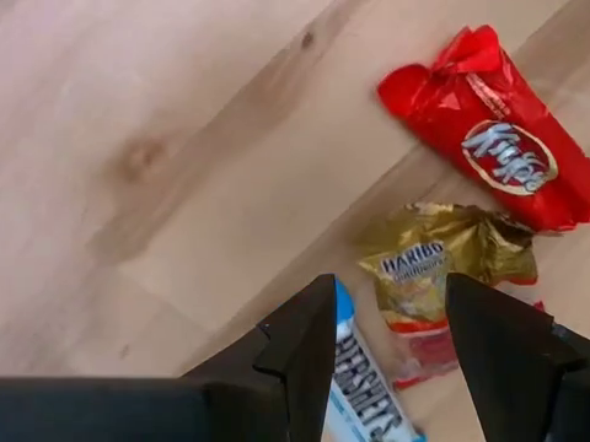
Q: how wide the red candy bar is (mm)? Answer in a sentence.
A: It's about 32 millimeters across.
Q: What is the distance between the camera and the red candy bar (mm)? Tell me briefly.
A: Roughly 121 millimeters from the viewpoint.
